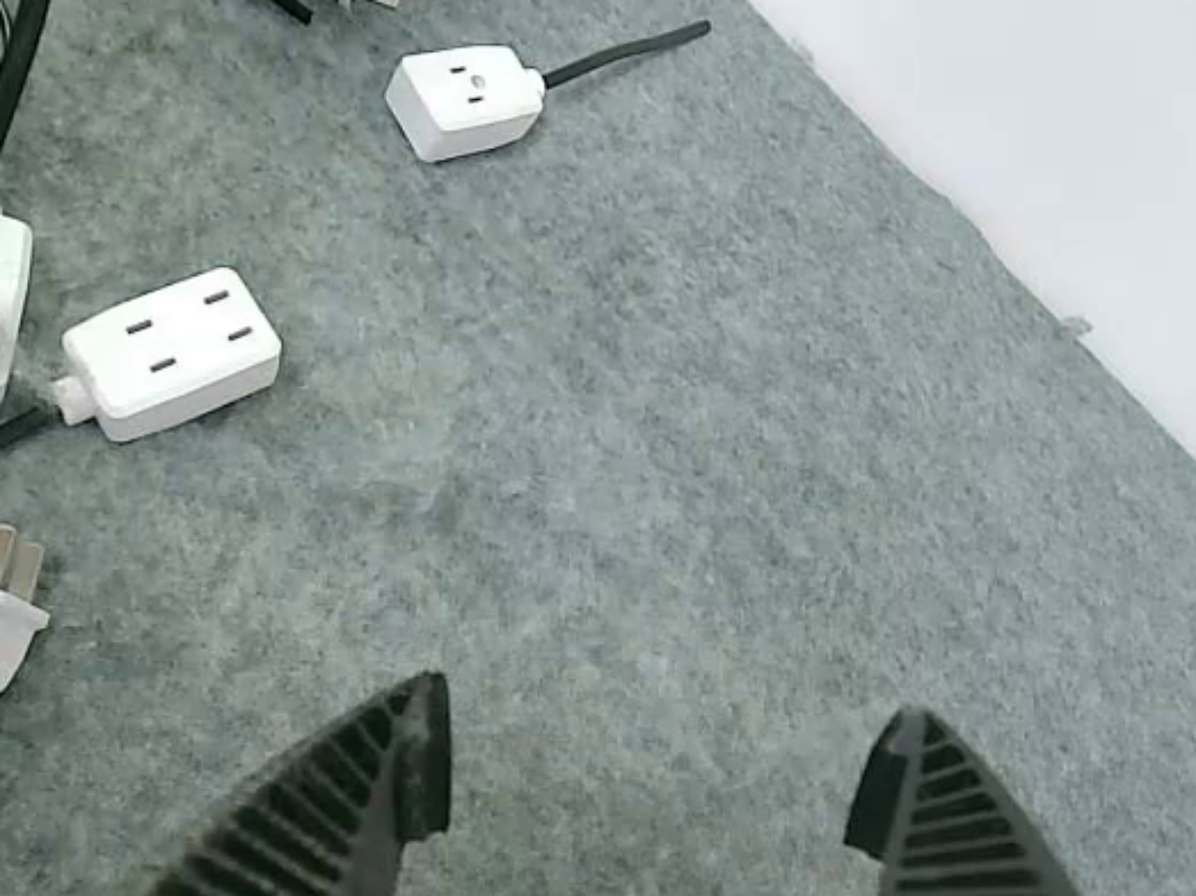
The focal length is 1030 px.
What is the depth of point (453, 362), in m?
0.328
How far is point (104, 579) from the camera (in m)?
0.255
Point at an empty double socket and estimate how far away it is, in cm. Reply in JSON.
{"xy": [172, 353], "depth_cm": 26.1}
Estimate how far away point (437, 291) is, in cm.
33.5
